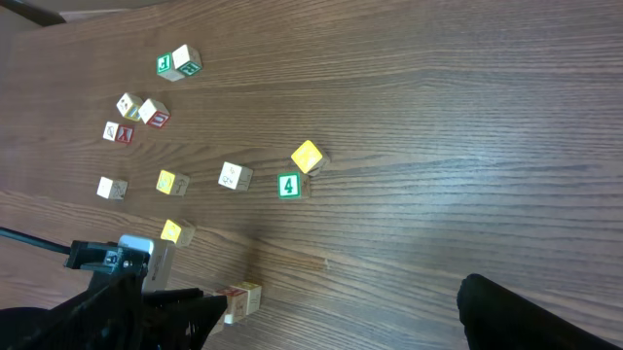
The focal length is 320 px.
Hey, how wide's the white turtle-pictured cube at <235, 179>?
~1.6 in

